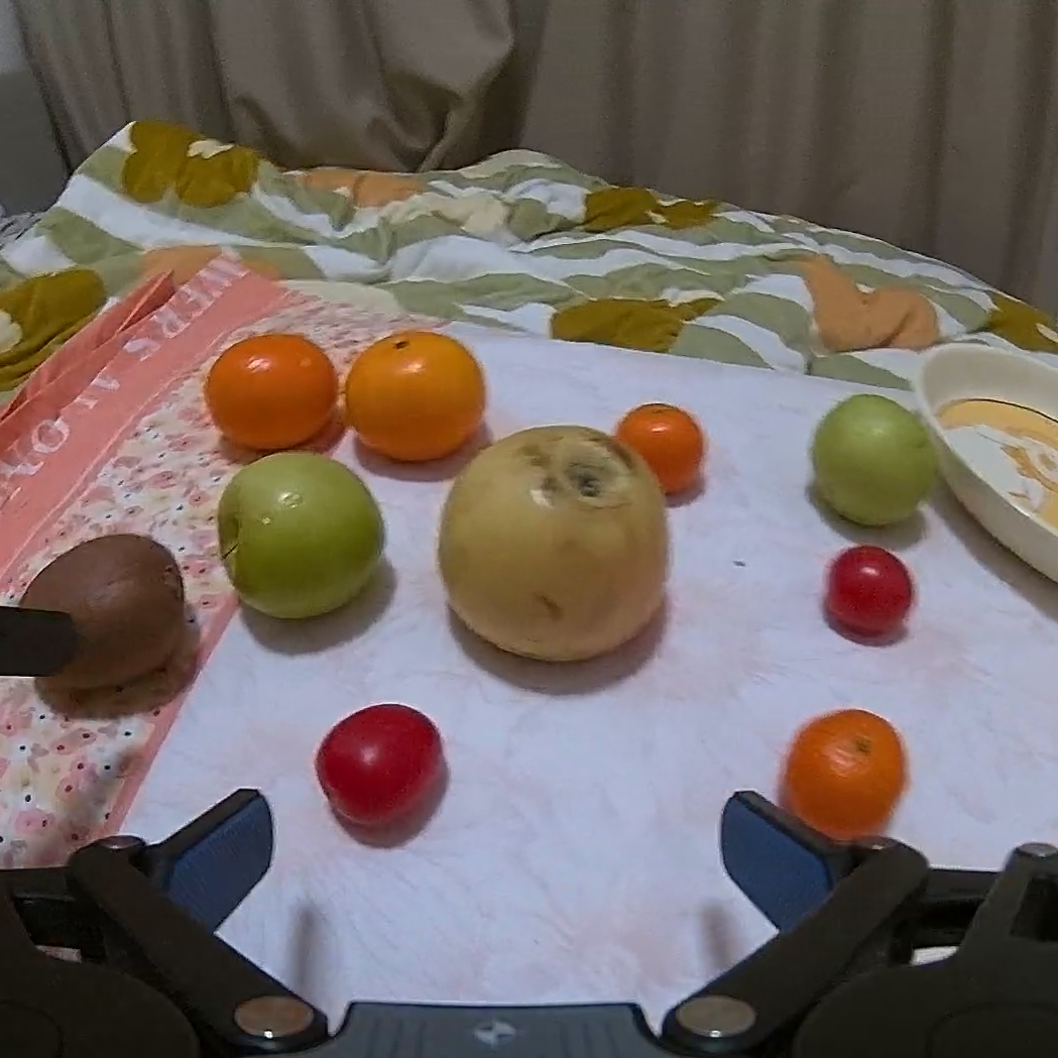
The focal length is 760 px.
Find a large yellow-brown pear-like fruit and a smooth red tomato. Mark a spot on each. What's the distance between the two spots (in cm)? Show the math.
Large yellow-brown pear-like fruit: at (551, 548), depth ≈ 20.0 cm
Smooth red tomato: at (377, 762), depth ≈ 18.7 cm
Difference in the image plane ≈ 7.1 cm
Depth difference = 20.0 - 18.7 = 1.3 cm
Straight-line distance = √(difference in the image plane² + depth difference²) = √(7.1² + 1.3²) = 7.2 cm
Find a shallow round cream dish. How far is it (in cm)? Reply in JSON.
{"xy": [1044, 457], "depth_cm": 31.7}
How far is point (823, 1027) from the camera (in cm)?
5.2
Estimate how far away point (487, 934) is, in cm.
17.6
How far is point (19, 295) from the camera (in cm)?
80.7
